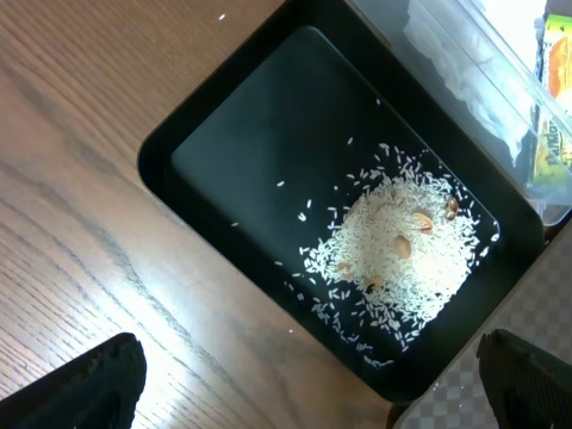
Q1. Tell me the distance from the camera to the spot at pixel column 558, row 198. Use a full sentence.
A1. The range from the camera to the spot at pixel column 558, row 198 is 0.30 m.

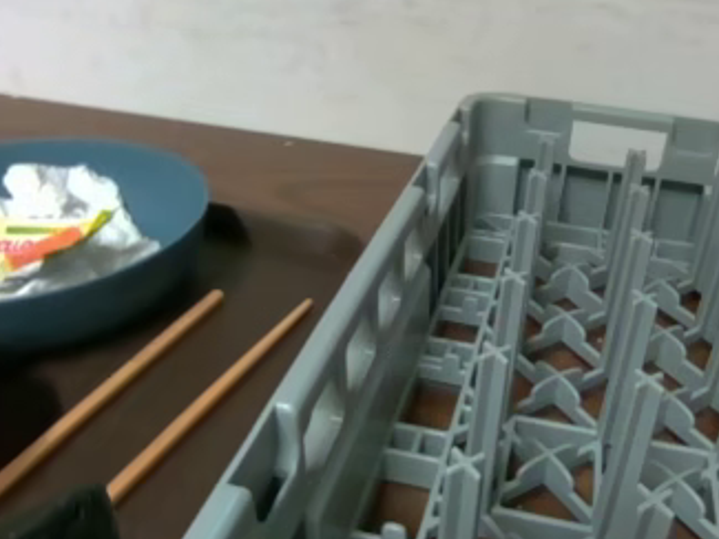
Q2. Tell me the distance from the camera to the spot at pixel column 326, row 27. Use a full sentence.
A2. The range from the camera to the spot at pixel column 326, row 27 is 0.60 m.

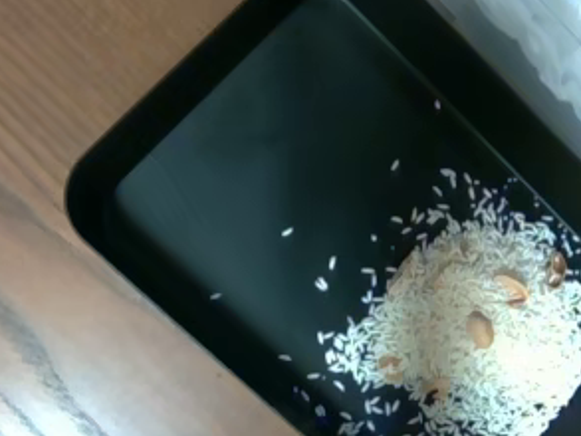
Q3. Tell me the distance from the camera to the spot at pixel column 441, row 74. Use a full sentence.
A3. The range from the camera to the spot at pixel column 441, row 74 is 0.33 m.

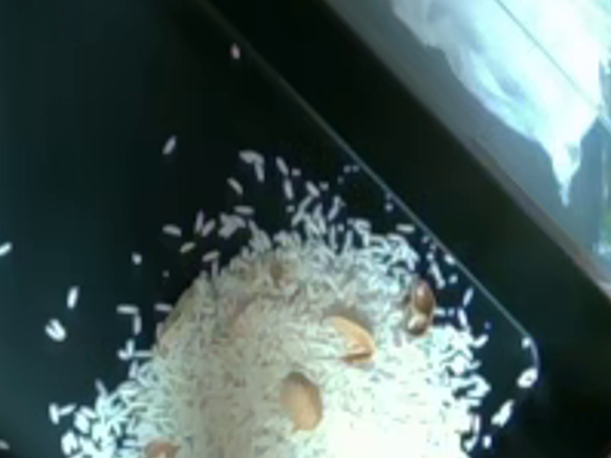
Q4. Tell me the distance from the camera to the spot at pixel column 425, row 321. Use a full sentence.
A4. The range from the camera to the spot at pixel column 425, row 321 is 0.37 m.

